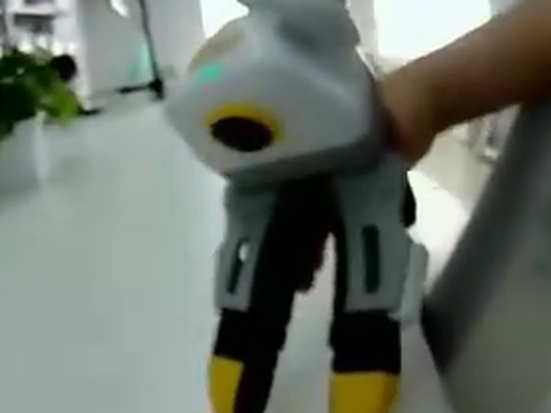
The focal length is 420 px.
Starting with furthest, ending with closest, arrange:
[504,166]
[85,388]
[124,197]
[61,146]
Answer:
1. [61,146]
2. [124,197]
3. [504,166]
4. [85,388]

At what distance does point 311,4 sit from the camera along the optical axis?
134mm

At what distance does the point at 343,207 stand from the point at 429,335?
0.505ft

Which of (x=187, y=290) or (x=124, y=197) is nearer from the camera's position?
(x=187, y=290)

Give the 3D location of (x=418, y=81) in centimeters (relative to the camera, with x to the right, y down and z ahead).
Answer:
(8.6, -7.7, 23.4)

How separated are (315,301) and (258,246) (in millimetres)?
122

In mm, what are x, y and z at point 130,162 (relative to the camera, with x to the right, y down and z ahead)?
(-267, -90, 757)

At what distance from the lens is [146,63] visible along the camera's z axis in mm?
1992

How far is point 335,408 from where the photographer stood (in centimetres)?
14.2

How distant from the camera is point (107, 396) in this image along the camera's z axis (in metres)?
0.208

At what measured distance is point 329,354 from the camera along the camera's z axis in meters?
0.239

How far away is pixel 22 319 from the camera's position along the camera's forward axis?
0.932ft

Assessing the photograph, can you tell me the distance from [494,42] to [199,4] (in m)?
5.041

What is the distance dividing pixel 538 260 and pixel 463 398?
0.302 feet

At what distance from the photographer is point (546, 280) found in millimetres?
200

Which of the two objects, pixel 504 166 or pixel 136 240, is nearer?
pixel 504 166

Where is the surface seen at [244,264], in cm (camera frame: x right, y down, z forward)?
(-1.4, 2.6, 18.9)

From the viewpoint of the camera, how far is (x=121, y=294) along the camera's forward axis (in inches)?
12.44

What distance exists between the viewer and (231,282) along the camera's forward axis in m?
0.191

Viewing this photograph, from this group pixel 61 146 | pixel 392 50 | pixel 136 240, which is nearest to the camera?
pixel 136 240

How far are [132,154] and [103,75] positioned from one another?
433.6 cm

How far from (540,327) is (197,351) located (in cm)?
20.8

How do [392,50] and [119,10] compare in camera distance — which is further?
[392,50]
